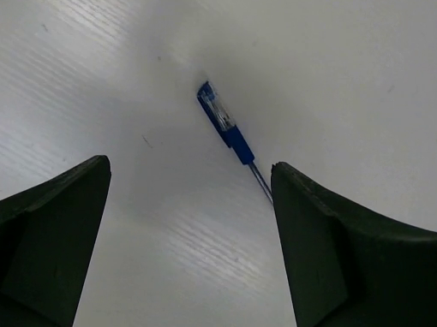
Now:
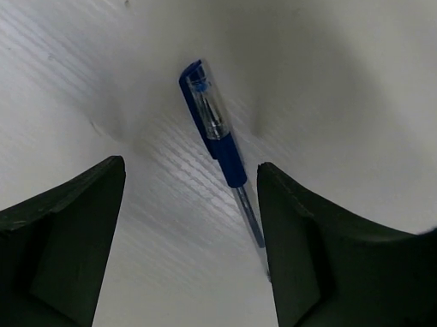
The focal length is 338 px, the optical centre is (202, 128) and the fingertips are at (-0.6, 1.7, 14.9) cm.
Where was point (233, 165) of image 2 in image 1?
[242, 147]
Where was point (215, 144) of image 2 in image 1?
[227, 134]
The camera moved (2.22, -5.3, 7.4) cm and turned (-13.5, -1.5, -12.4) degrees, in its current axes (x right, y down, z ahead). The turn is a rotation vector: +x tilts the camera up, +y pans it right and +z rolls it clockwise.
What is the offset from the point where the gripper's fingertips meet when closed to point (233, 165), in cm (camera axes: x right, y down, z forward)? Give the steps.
Same point in image 1: (242, 147)
Lens distortion: small
Without the rotation = (242, 147) rotated by (13.5, 1.5, 12.4) degrees = (255, 77)
Disparity in y = 77 − 165 = -88 px
Pixels from centre = 77 − 128 = -51 px
Depth = (focal length × move down − pixels from centre × move ahead) / disparity = (338 × (-5.3) − (-51) × 7.4) / (-88) = (-1791.4 − (-377.4)) / (-88) = -1414 / (-88) = 16.1 cm
Right of the camera = (x − centre x) × depth / focal length = (233 − 202) × 16.1 / 338 = 1.5 cm
Down from the camera = (y − centre y) × depth / focal length = (165 − 128) × 16.1 / 338 = 1.8 cm
Offset = (right, down, depth) − fingertips = (1.5, 1.8, 16.1) − (-0.6, 1.7, 14.9) = (2.1, 0.1, 1.2) cm
Would closing now pinch that exact spot? maybe
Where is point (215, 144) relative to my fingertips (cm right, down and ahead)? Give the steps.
Same point in image 1: (227, 134)
Lens distortion: small
Without the rotation = (227, 134) rotated by (13.5, 1.5, 12.4) degrees = (243, 60)
Disparity in y = 60 − 144 = -84 px
Pixels from centre = 60 − 128 = -68 px
Depth = (focal length × move down − pixels from centre × move ahead) / disparity = (338 × (-5.3) − (-68) × 7.4) / (-84) = (-1791.4 − (-503.2)) / (-84) = -1288.2 / (-84) = 15.3 cm
Right of the camera = (x − centre x) × depth / focal length = (215 − 202) × 15.3 / 338 = 0.6 cm
Down from the camera = (y − centre y) × depth / focal length = (144 − 128) × 15.3 / 338 = 0.7 cm
Offset = (right, down, depth) − fingertips = (0.6, 0.7, 15.3) − (-0.6, 1.7, 14.9) = (1.2, -1.0, 0.4) cm
Would closing now pinch that exact spot? maybe
